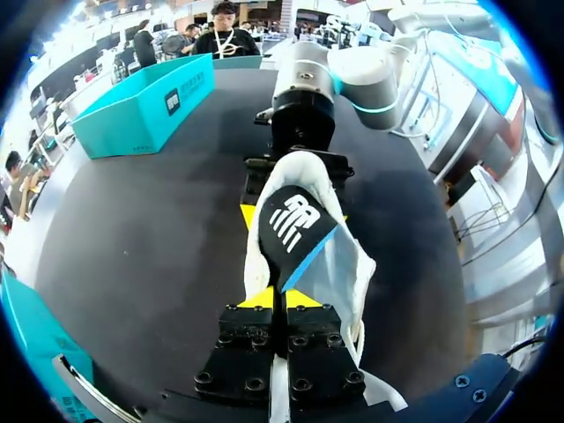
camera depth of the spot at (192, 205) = 10.0 inches.
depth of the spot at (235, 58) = 29.1 inches.
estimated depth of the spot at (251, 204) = 8.0 inches.
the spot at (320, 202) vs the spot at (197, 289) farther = The spot at (197, 289).
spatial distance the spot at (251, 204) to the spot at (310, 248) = 4.4 inches.
